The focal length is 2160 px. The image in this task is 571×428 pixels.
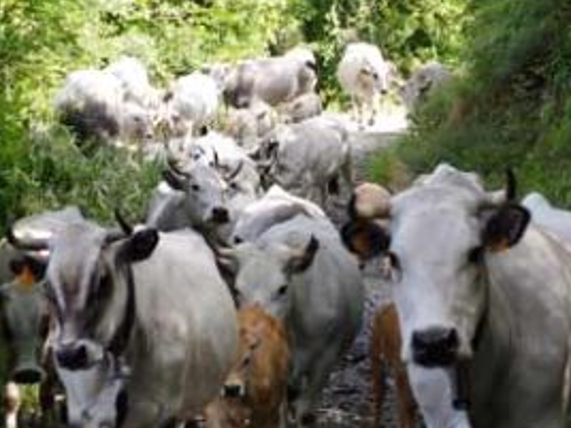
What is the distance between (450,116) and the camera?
30843 mm

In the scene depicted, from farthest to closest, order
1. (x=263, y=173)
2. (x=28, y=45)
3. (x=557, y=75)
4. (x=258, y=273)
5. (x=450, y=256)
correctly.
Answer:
(x=263, y=173) > (x=557, y=75) > (x=28, y=45) > (x=258, y=273) > (x=450, y=256)

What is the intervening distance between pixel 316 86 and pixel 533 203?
141 ft

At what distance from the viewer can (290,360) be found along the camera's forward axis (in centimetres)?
1704

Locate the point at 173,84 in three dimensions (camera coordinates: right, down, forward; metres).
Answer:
(-2.38, -2.77, 45.95)

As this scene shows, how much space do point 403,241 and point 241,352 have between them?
6.20 metres

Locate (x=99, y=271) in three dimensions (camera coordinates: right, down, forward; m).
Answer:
(-1.09, 0.34, 12.64)

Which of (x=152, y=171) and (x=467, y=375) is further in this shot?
(x=152, y=171)

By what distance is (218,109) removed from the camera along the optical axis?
1779 inches

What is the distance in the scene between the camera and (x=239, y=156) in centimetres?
2955

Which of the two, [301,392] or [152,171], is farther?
[152,171]

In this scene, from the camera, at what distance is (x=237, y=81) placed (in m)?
48.5

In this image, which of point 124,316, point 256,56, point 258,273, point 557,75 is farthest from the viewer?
point 256,56

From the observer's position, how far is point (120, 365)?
12915mm

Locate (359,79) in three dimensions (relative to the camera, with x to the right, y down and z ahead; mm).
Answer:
(1738, -3175, 51064)

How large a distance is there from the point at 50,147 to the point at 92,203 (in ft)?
4.37

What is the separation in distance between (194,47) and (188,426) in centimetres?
3417

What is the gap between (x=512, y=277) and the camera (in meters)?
10.1

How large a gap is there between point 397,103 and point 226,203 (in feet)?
102

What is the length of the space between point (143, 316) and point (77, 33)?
44.5ft

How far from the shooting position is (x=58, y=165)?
2292cm

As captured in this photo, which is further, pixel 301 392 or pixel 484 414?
pixel 301 392

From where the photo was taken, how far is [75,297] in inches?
491
